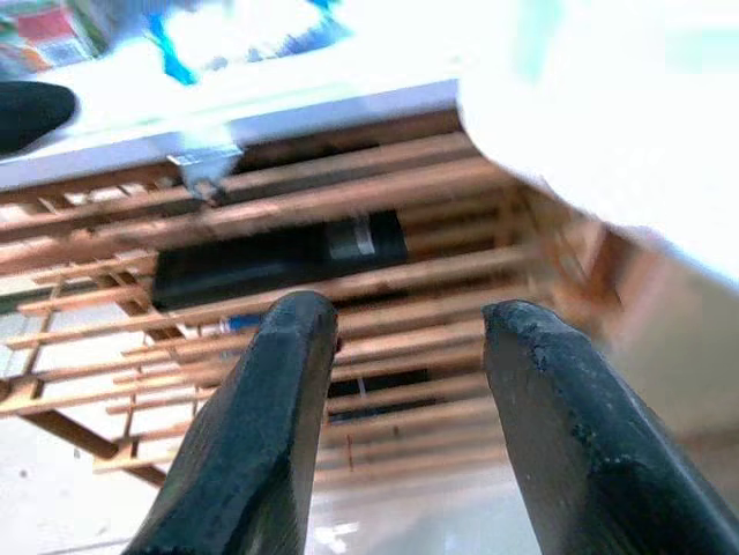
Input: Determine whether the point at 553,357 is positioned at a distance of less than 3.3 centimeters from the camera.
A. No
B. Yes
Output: A
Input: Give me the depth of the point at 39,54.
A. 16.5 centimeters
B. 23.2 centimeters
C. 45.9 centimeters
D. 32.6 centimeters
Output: D
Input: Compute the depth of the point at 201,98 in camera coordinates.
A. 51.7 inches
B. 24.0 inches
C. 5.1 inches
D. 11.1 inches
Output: D
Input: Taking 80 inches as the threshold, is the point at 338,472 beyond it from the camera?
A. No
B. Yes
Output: A
